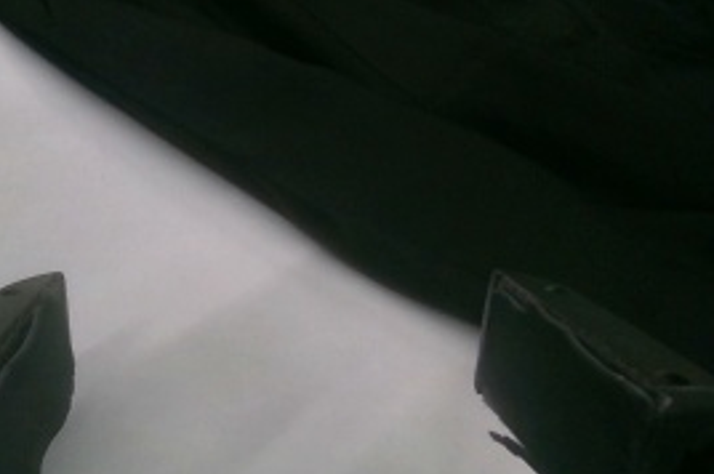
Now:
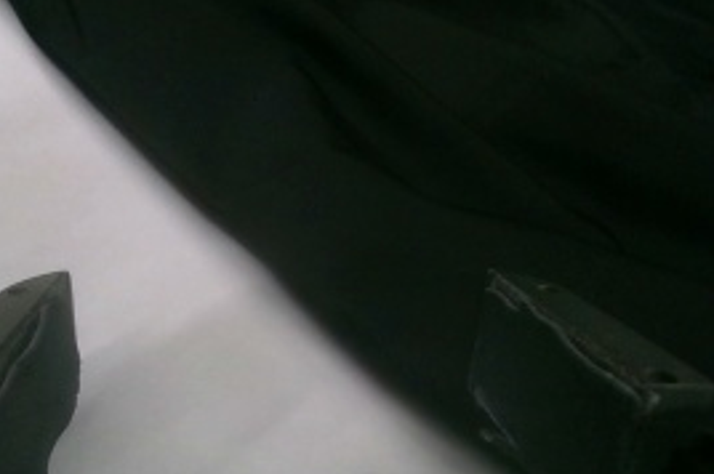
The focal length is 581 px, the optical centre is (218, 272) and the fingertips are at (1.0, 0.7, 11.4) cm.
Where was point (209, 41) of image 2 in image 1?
[176, 29]
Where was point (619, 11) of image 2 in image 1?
out of view
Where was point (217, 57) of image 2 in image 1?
[184, 45]
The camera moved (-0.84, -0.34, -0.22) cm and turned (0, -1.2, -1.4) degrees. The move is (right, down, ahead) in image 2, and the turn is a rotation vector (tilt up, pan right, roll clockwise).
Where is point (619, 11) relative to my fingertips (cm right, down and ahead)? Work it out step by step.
In image 1: out of view, so can't triangulate
Depth by eye ~ 22.3 cm
Right of the camera ~ 15.6 cm
Down from the camera ~ -10.1 cm
From the fingertips = (right, down, depth) - fingertips = (15.6, -10.1, 22.3) - (1.0, 0.7, 11.4) = (14.6, -10.8, 10.9) cm
Between the fingers? no
